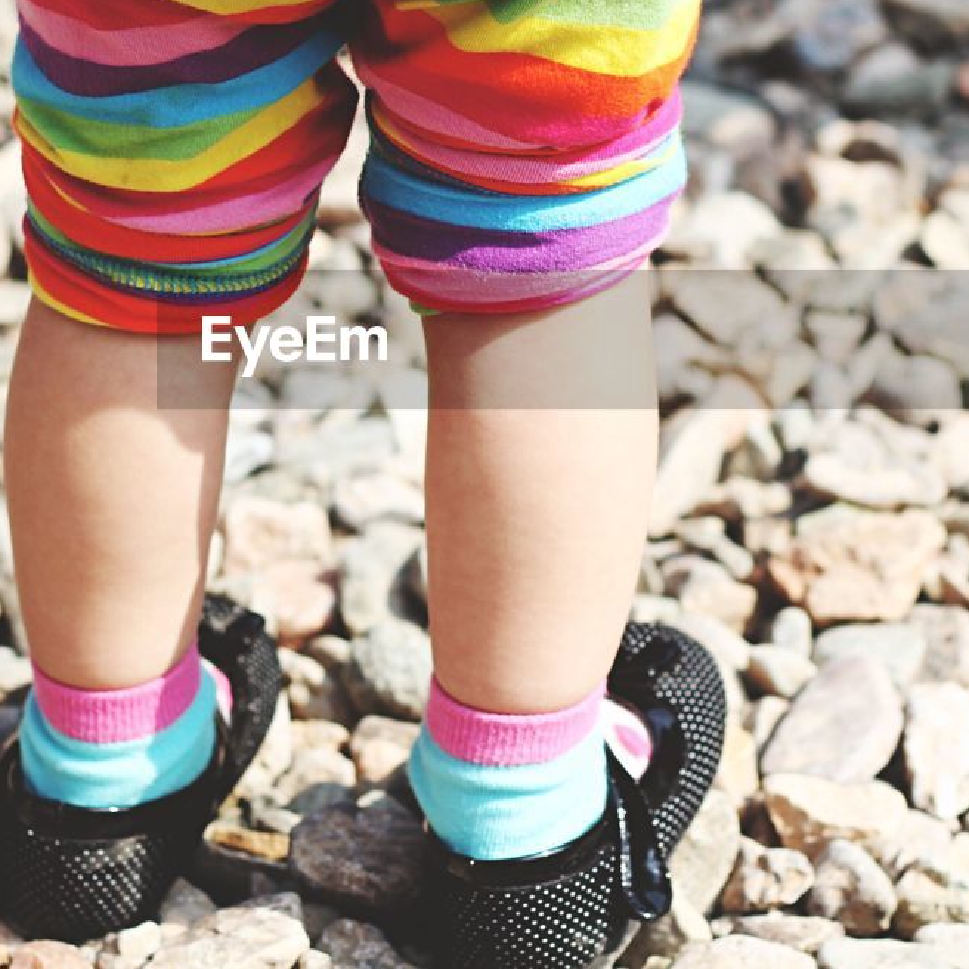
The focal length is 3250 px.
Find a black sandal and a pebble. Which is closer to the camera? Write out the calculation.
Black sandal: at (121, 842), depth ≈ 97.7 cm
Pebble: at (858, 563), depth ≈ 116.0 cm
Comparison: 97.7 < 116.0
Closer: black sandal
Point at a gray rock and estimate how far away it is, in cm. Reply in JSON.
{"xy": [240, 937], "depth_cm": 96.8}
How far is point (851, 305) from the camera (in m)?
1.341
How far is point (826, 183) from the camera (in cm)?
142.3
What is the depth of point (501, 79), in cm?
85.4
